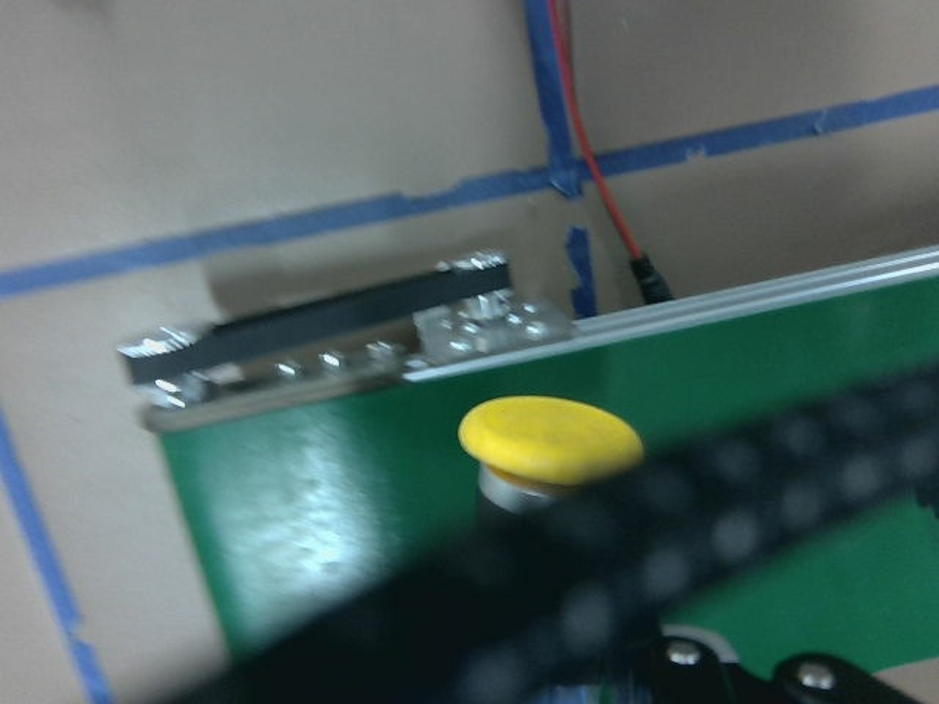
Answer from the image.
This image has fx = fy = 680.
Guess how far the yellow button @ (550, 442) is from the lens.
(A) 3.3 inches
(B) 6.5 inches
B
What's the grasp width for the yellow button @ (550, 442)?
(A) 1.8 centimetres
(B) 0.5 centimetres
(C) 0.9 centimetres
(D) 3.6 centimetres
D
